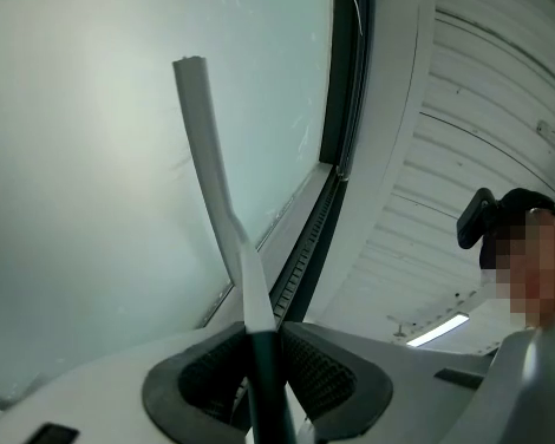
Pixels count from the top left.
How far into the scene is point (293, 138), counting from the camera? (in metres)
That's 0.371 m.
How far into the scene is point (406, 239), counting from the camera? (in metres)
That's 1.614 m.
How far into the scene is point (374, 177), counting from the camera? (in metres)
That's 1.303 m.
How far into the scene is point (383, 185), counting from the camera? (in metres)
That's 1.359 m.
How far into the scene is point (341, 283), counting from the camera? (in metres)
That's 2.273 m.
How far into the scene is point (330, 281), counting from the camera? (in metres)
That's 2.230 m.
